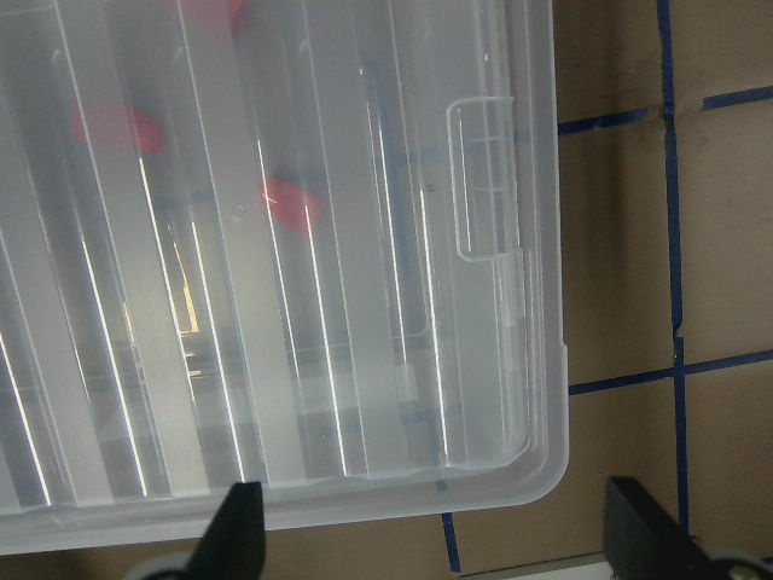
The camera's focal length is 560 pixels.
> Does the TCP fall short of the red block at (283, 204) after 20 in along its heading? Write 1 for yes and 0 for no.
0
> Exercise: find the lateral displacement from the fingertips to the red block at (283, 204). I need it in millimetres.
88 to the left
